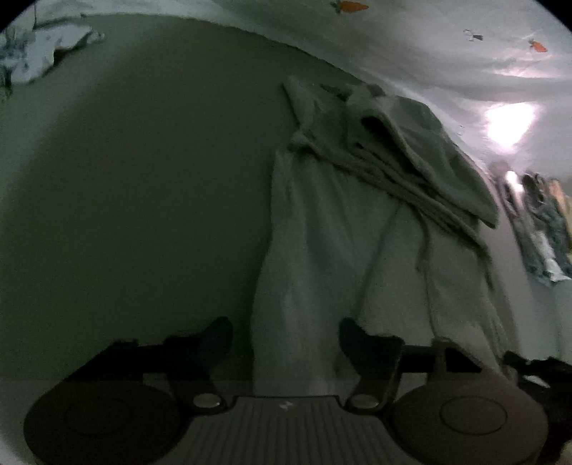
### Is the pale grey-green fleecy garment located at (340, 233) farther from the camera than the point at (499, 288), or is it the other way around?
the point at (499, 288)

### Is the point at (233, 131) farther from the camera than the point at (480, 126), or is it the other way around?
the point at (480, 126)

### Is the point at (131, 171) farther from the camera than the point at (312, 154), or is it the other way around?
the point at (312, 154)

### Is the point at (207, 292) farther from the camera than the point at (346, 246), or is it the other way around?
the point at (346, 246)

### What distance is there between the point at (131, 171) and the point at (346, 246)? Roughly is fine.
0.19 m

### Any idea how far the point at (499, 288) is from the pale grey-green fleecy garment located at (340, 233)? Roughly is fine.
0.33 m

